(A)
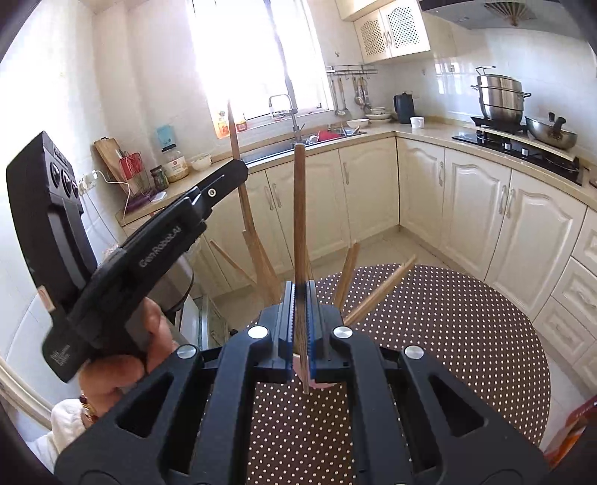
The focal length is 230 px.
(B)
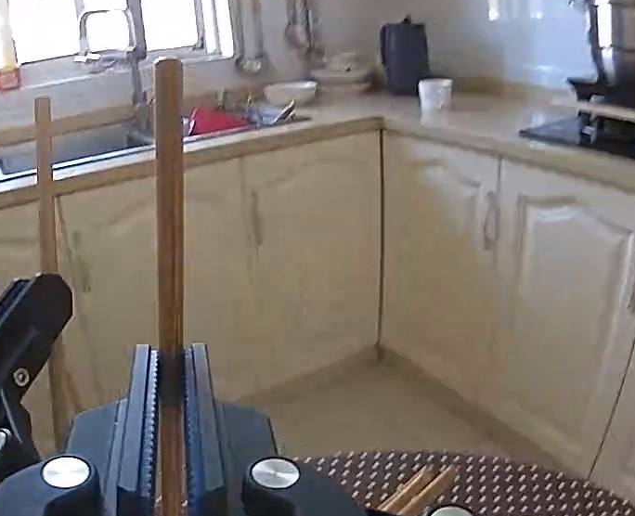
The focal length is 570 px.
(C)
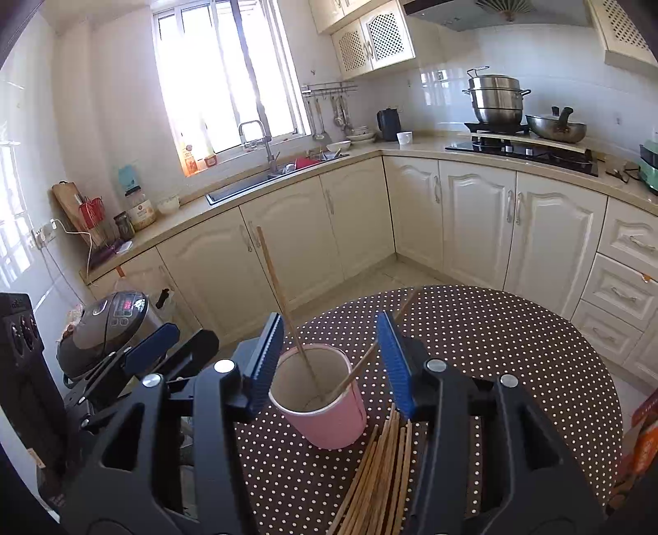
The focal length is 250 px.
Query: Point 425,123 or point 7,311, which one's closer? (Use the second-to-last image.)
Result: Closer: point 7,311
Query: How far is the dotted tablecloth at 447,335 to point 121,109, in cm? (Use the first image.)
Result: Roughly 197.5 centimeters.
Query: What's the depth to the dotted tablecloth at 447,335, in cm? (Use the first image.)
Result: About 29.7 centimeters from the camera.
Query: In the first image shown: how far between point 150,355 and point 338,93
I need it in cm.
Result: It's about 197.9 centimeters.
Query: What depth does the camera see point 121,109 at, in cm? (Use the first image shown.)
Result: Maybe 108.0 centimeters.
